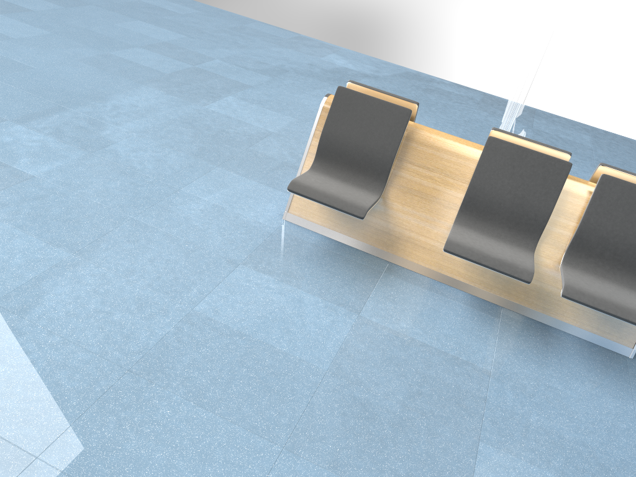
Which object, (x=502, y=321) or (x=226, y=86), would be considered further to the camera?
(x=226, y=86)

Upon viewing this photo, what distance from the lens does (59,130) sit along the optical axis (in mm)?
4085

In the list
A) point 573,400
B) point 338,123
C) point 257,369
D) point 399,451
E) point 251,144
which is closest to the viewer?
point 399,451

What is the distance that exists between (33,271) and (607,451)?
2869 mm

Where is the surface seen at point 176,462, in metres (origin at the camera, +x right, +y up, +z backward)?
(-0.52, -0.83, -2.03)

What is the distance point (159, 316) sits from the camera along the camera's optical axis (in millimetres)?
2656

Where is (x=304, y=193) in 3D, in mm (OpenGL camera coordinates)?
(-82, 263, -3217)

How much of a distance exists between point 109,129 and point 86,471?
118 inches

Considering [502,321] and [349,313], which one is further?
[502,321]

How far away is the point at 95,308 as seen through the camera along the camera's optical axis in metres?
2.61

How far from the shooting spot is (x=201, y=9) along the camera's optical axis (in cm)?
857

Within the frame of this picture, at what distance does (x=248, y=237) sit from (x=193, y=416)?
4.58 ft

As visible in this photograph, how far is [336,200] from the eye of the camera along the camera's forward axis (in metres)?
3.19

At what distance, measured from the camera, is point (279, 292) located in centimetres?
301

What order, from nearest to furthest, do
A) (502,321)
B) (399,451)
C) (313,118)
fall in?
(399,451) < (502,321) < (313,118)

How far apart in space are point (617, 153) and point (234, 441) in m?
6.38

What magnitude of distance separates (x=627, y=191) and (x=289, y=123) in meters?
3.06

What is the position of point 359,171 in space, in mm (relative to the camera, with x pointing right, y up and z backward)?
(260, 425, -3470)

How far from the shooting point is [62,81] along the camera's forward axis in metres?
4.89

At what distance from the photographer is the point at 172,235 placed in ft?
10.7

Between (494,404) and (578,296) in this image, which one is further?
(578,296)

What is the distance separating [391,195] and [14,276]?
2.14 meters

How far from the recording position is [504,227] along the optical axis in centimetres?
327
